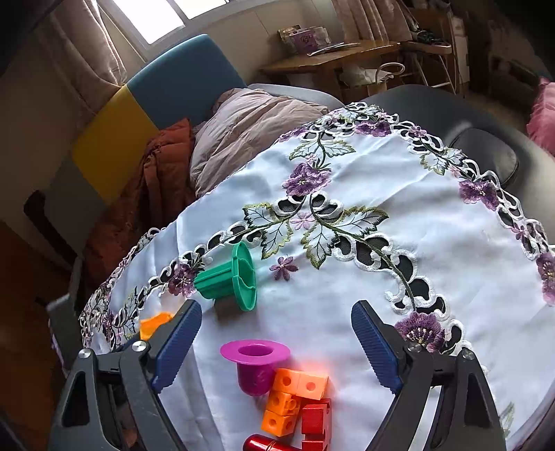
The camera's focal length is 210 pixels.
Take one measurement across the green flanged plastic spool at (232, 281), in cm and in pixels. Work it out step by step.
Physical span ≈ 5.5 cm
Edge pixels: (219, 265), (253, 307)
Span in the image = √((253 − 219)² + (307 − 265)²) = 54 px
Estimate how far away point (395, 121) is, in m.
0.262
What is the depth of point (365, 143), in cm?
26.3
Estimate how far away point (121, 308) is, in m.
0.295
